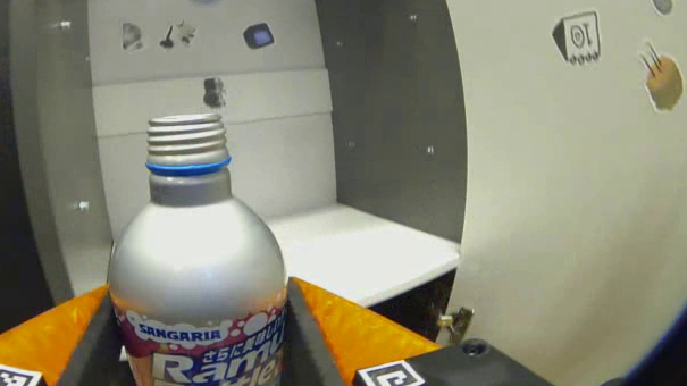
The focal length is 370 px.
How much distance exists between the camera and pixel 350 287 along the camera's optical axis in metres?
0.336

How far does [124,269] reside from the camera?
99 millimetres

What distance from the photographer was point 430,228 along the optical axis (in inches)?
17.56

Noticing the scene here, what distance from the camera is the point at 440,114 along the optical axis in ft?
1.283

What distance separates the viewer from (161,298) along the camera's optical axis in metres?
0.097

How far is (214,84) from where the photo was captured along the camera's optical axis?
47.4 centimetres

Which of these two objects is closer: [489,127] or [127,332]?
[127,332]

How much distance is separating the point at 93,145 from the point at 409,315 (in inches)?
18.64

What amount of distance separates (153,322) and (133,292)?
1.3 cm

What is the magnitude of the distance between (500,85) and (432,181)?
0.519ft

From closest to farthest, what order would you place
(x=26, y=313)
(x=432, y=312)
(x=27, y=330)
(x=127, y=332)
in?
(x=27, y=330), (x=127, y=332), (x=432, y=312), (x=26, y=313)

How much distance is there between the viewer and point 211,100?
478 mm

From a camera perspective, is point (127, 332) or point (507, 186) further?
point (507, 186)

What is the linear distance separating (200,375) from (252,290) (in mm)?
43

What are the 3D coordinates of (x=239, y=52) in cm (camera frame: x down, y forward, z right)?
(-23.3, 48.6, -14.6)

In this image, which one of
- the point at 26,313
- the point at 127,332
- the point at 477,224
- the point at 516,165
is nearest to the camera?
the point at 127,332

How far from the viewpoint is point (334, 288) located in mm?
336

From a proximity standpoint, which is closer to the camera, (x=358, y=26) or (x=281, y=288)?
(x=281, y=288)

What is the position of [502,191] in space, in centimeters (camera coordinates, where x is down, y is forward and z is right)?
(0.6, 32.8, 15.5)

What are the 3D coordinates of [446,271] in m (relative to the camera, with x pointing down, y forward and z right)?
(0.105, 0.407, 0.126)

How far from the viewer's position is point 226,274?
0.341 ft

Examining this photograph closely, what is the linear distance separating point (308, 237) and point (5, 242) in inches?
22.80
